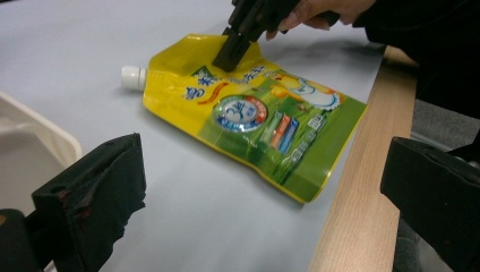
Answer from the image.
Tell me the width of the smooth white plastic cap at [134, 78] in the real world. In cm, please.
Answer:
2.1 cm
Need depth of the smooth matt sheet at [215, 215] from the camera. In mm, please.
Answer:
155 mm
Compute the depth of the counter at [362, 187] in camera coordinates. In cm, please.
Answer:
20.4 cm
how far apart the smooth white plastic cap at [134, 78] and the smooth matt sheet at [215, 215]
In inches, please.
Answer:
5.7 in
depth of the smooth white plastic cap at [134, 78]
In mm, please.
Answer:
221 mm
